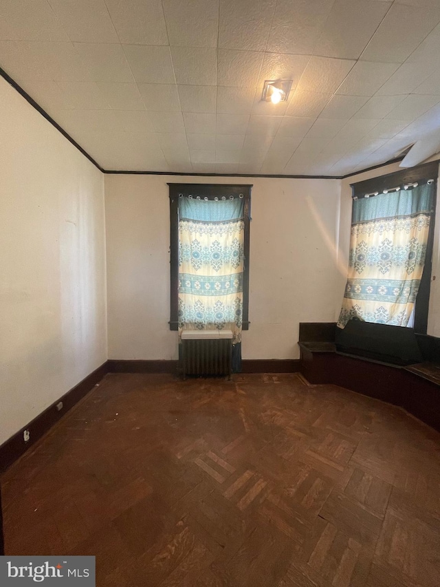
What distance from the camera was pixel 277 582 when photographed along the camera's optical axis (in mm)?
919

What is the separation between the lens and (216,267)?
2889mm

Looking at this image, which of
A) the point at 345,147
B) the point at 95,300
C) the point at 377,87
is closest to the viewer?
the point at 377,87

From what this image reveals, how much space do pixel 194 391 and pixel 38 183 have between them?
2540mm

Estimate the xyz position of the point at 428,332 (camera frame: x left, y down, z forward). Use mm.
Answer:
(-2302, 425, 2312)

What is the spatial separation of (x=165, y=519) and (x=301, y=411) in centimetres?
151

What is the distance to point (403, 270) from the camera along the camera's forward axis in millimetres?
2418

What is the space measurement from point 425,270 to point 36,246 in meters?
3.85

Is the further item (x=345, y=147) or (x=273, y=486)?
(x=345, y=147)

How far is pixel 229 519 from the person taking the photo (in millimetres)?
1156

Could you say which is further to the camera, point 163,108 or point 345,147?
point 345,147

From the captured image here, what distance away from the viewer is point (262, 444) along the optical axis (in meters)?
1.71

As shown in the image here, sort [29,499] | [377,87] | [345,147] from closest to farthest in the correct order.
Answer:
[29,499] → [377,87] → [345,147]

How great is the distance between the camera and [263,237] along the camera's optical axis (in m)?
2.94

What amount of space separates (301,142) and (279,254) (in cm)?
128

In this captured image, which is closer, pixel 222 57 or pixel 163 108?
pixel 222 57

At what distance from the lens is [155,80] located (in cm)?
149

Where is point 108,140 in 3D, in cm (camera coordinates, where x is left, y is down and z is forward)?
(115, -158, 216)

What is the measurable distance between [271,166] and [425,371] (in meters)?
2.84

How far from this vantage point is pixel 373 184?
103 inches

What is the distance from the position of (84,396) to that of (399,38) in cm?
386

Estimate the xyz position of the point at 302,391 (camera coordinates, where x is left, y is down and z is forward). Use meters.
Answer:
(-1.00, 1.18, 2.54)

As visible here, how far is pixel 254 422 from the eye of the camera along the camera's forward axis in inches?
77.8
